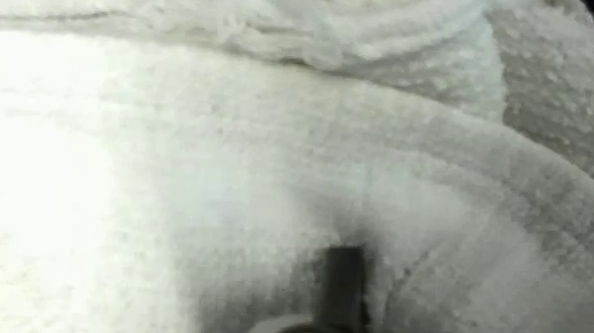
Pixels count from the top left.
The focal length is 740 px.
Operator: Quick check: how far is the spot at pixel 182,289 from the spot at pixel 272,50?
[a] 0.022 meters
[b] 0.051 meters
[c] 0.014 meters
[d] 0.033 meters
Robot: [b] 0.051 meters
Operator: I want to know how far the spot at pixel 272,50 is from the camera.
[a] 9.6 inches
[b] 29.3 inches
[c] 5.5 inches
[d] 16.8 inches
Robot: [c] 5.5 inches
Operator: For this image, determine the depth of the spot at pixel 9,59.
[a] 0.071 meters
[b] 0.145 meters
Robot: [b] 0.145 meters
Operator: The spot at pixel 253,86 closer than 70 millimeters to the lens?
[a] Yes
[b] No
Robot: [b] No
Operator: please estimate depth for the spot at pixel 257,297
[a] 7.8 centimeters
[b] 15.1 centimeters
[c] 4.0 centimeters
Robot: [b] 15.1 centimeters
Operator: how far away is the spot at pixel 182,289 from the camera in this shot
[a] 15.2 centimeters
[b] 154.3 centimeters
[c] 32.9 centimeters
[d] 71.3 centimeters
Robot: [a] 15.2 centimeters
